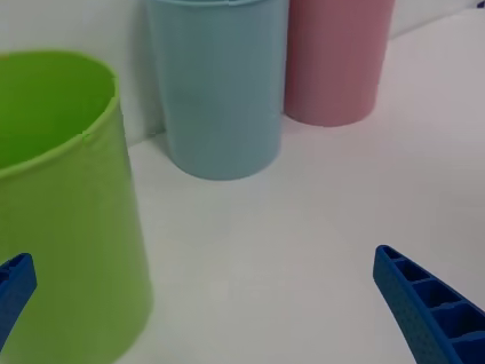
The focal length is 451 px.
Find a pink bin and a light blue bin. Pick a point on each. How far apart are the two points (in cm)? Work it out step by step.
Pink bin: at (336, 31), depth ≈ 54.2 cm
Light blue bin: at (221, 71), depth ≈ 46.2 cm
Gap in the image plane ≈ 15.4 cm
Depth gap = 54.2 − 46.2 = 8.0 cm
Straight-line distance = √(gap in the image plane² + depth gap²) = √(15.4² + 8.0²) = 17.4 cm
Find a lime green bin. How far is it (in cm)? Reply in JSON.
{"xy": [38, 214], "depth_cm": 25.3}
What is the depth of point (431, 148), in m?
0.569
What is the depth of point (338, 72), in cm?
57.5
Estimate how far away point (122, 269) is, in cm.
33.3
